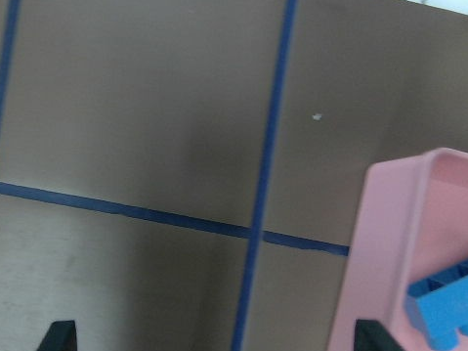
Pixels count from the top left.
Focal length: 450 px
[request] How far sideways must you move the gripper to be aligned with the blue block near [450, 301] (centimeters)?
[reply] right 21.5 centimeters
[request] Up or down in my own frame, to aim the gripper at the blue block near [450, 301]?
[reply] down
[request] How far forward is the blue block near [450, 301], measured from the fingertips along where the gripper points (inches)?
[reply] 8.6 inches
